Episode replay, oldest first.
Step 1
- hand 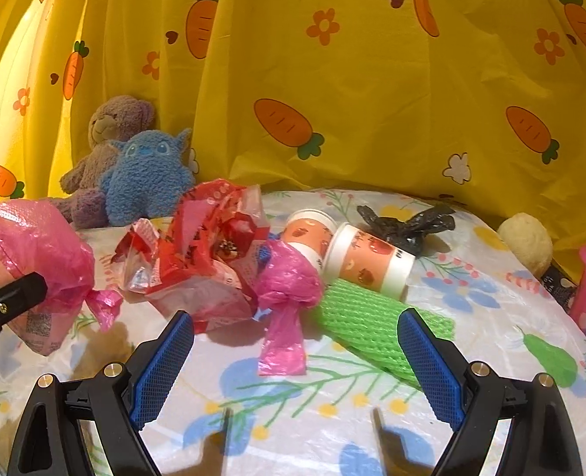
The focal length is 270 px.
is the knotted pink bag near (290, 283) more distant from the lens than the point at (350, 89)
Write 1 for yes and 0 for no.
0
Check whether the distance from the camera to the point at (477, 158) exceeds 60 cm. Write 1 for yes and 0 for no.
0
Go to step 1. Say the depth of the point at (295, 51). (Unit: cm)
About 45.2 cm.
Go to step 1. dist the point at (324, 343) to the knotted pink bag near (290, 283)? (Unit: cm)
About 6.7 cm.
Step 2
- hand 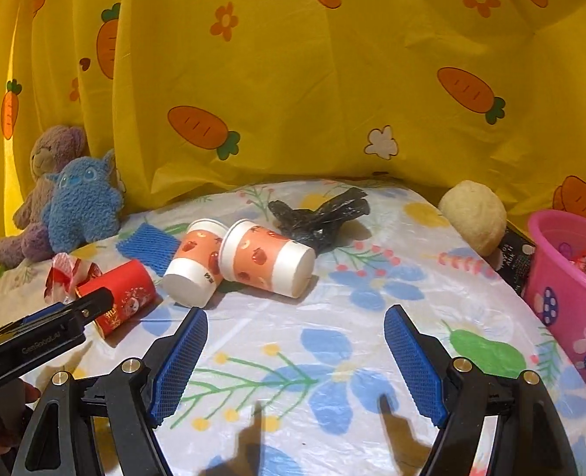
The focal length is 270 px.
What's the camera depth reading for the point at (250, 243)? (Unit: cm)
About 26.2 cm.
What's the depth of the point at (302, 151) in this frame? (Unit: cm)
About 47.2 cm.
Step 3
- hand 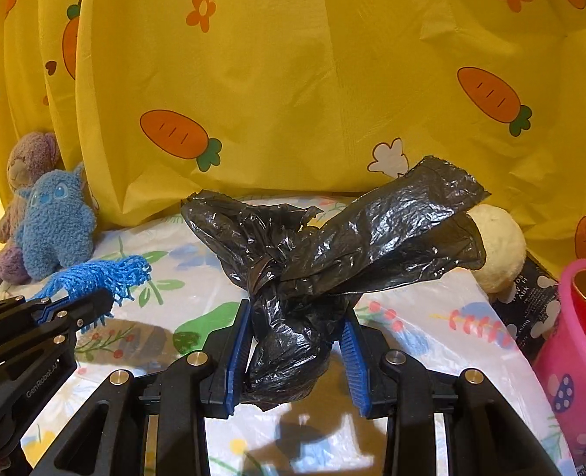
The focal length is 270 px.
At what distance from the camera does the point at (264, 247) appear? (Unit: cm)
About 12.6 cm.
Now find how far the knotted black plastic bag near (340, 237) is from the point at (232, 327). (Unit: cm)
About 5.2 cm.
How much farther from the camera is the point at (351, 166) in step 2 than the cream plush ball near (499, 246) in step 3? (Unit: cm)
16.8 cm.
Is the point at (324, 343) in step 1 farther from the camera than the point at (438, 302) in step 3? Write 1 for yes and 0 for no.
0
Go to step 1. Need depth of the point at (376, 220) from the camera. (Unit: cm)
About 38.6 cm.
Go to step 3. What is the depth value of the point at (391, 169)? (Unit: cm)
About 35.4 cm.
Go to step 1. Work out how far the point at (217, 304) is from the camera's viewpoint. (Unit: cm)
About 19.5 cm.
